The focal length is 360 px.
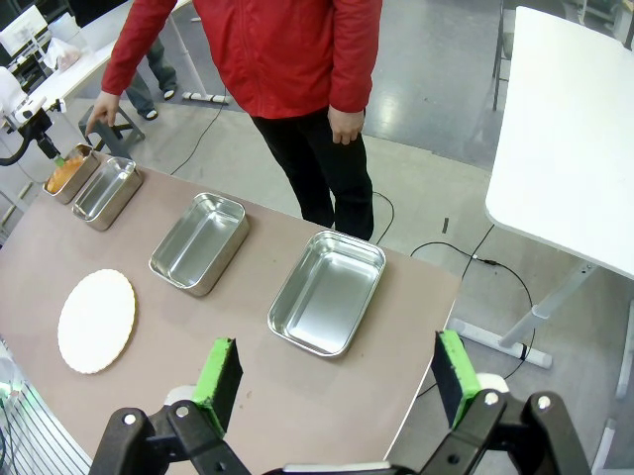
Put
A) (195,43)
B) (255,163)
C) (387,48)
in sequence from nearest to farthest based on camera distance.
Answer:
(255,163) < (387,48) < (195,43)

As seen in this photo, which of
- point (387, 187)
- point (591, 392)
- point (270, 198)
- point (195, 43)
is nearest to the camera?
point (591, 392)

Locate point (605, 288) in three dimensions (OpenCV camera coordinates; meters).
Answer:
(1.341, 0.205, 1.273)

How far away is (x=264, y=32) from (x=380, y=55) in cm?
220.7

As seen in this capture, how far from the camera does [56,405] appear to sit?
1.766ft

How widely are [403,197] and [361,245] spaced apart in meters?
1.27

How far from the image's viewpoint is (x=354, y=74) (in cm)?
68.1

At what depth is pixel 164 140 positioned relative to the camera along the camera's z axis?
7.901 feet

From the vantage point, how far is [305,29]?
24.64 inches

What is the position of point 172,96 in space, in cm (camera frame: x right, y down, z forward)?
(-124.0, -126.9, 271.5)

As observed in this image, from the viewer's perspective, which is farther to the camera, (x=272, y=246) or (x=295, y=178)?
(x=295, y=178)

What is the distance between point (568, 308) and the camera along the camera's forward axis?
4.191 ft

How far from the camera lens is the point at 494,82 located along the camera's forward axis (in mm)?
1976

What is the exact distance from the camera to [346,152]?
104.1 cm

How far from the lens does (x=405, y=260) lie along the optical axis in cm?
58.0

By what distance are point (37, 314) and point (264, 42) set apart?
0.81 metres

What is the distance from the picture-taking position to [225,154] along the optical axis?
2181mm

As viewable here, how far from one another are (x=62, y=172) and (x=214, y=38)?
2.041ft

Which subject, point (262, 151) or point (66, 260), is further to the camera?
point (262, 151)

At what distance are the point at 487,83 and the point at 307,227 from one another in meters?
2.21

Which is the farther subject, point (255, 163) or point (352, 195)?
point (255, 163)

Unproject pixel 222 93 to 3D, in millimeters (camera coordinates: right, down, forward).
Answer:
(-741, -1175, 2550)

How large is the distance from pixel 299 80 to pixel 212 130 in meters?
1.80
